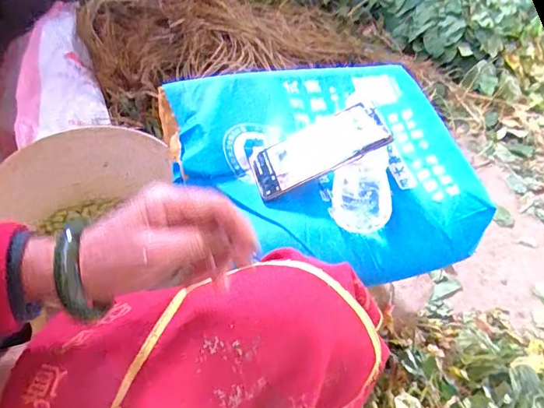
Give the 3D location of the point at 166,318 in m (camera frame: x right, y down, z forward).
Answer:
(-0.082, 0.088, 0.373)

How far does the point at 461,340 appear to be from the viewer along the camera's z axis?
853 millimetres

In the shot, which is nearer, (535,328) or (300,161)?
(300,161)

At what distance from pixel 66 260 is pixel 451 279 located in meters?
0.810

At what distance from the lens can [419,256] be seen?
1.793 ft

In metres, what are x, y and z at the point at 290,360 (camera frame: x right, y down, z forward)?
(0.014, 0.120, 0.368)

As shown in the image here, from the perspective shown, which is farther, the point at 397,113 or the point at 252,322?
the point at 397,113

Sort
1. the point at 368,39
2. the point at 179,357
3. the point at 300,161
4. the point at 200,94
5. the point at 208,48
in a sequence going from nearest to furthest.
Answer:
1. the point at 179,357
2. the point at 300,161
3. the point at 200,94
4. the point at 208,48
5. the point at 368,39

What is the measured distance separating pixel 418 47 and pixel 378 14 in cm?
18.0

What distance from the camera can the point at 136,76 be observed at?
1106 mm

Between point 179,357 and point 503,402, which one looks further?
point 503,402

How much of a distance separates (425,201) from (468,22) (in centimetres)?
87.0

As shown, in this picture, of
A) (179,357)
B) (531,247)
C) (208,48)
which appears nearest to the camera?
(179,357)

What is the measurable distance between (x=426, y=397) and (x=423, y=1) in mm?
1043

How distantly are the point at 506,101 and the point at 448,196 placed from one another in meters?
0.845

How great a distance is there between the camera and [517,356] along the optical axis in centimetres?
83.1

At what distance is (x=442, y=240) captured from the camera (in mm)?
547

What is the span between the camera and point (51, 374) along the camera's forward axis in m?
0.347

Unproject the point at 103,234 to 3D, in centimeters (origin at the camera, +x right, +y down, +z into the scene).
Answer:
(-10.4, 1.9, 29.8)

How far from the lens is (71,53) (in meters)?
1.051

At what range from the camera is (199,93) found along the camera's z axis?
614mm

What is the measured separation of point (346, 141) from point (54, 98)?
684 millimetres

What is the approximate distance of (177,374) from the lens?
0.353 meters
